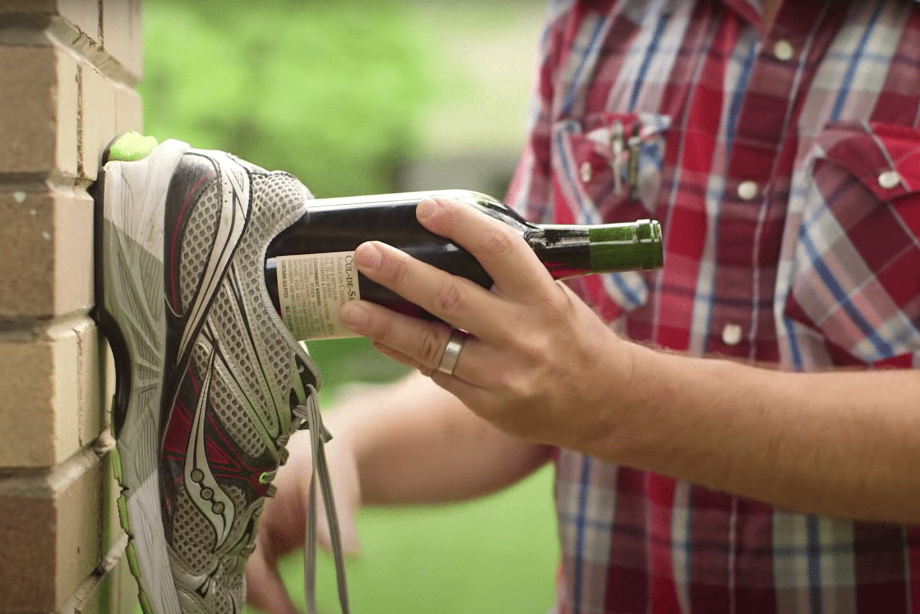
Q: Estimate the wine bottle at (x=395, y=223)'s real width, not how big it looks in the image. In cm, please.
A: The wine bottle at (x=395, y=223): about 6.4 centimetres.
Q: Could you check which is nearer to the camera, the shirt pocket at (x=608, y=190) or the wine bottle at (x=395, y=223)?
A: The wine bottle is closest.
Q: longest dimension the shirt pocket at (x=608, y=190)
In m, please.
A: around 0.153 metres
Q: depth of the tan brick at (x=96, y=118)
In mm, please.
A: It's about 690 millimetres away.
